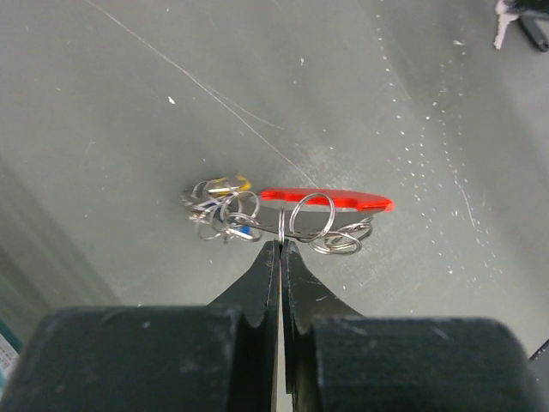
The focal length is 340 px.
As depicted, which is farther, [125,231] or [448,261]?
[448,261]

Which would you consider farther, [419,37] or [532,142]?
[532,142]

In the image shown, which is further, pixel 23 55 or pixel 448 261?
pixel 448 261

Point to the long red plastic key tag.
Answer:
[326, 199]

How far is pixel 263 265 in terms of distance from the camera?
11.1cm

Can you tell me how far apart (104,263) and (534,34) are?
0.456 meters

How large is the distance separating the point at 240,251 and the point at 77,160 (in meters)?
0.139

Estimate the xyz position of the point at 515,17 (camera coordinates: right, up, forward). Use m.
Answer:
(0.239, 0.190, 0.335)

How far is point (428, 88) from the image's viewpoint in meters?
0.313

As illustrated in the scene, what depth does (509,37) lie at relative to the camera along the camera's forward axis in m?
0.335

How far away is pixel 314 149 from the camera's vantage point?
28.7 cm

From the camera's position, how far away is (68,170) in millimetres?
243

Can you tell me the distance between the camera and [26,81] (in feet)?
0.774

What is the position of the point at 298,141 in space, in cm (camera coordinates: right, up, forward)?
(1.7, 5.5, 28.4)

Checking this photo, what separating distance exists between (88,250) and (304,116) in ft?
0.655

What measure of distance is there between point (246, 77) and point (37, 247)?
20.3cm

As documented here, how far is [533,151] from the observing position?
344 mm

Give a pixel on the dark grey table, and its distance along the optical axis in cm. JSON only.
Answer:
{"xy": [412, 103], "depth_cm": 30.9}

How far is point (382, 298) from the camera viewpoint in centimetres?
30.4

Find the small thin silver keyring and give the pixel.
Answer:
(302,235)
